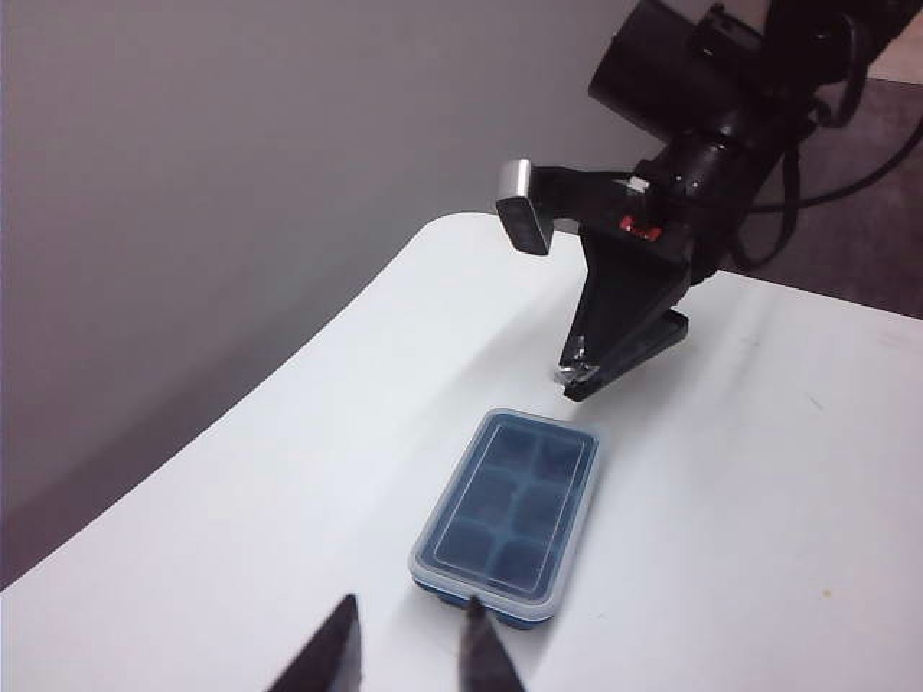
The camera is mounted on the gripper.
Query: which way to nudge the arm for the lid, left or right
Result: That's right.
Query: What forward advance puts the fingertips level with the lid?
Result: Still 15.8 centimetres.
